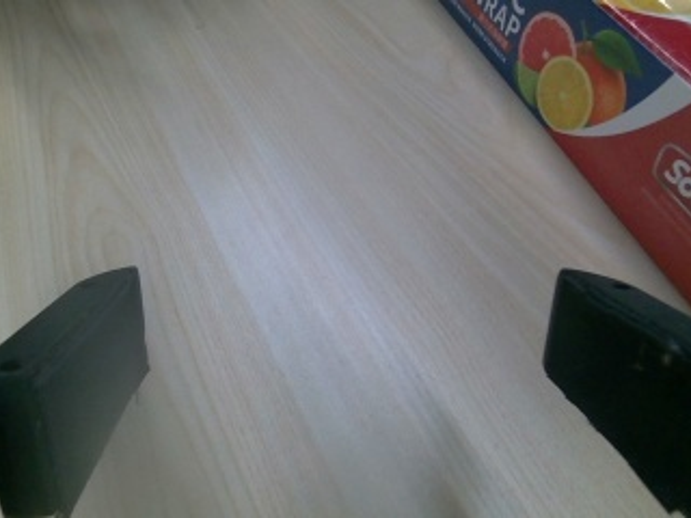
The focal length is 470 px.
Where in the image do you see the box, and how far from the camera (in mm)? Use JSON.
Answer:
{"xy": [666, 141], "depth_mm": 162}

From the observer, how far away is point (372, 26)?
246 millimetres

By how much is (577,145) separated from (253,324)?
145 millimetres

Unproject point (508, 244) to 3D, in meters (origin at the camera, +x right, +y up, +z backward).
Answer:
(0.058, 0.005, -0.176)

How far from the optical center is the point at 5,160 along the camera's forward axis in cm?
18.6

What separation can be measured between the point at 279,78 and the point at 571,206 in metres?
0.138

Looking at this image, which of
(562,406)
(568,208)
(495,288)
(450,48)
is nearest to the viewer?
(562,406)

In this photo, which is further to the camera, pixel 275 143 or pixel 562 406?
pixel 275 143

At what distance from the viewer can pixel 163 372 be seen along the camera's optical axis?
14.2 cm

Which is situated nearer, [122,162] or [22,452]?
[22,452]

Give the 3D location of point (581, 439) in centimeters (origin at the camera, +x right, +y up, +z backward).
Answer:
(6.7, -5.2, -14.1)

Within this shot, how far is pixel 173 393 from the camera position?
0.139 m

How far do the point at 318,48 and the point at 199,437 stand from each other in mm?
190

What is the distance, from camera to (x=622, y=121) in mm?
174

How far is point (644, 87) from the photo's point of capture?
0.165 metres

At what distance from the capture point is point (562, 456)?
138mm

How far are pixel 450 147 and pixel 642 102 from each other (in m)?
0.066

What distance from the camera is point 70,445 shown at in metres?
0.065
